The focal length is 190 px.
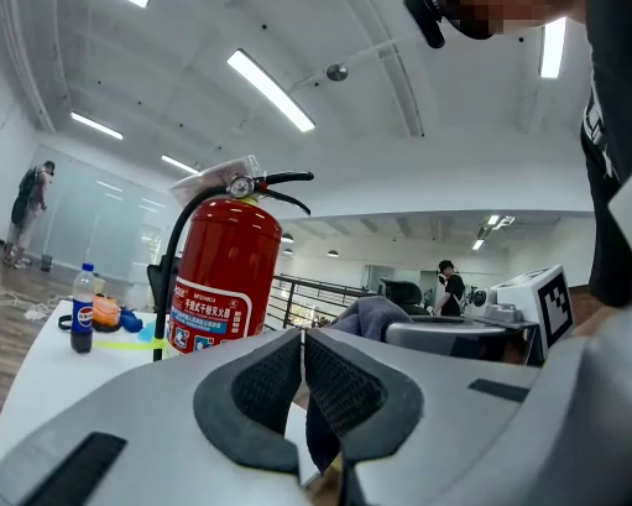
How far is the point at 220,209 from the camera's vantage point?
7.98 inches

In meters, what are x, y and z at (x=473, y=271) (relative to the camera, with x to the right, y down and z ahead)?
(4.140, 0.547, 4.195)

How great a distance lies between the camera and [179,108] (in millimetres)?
2618

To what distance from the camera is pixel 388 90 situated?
6.595 feet

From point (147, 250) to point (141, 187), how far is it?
1.661 meters

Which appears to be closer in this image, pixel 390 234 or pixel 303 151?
pixel 303 151

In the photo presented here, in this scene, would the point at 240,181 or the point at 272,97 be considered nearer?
the point at 240,181

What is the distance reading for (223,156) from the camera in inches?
166.69

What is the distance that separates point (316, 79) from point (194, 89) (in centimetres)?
222.6

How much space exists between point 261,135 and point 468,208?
3940 mm

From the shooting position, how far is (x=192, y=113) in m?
2.792

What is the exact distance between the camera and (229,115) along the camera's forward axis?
2919 millimetres

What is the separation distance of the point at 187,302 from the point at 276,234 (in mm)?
139

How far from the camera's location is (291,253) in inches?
246.11

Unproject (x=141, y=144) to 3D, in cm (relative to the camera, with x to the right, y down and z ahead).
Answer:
(-452.4, -278.9, 322.3)

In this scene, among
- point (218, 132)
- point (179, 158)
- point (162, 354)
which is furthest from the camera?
point (179, 158)

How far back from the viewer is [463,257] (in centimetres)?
436.8

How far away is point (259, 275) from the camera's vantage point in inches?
8.72

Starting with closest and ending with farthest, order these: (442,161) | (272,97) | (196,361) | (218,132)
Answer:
(196,361) < (272,97) < (442,161) < (218,132)

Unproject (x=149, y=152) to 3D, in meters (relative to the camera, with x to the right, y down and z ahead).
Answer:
(-4.413, -2.614, 3.458)

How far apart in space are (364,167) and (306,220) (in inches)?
60.25

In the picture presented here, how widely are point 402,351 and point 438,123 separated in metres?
3.424
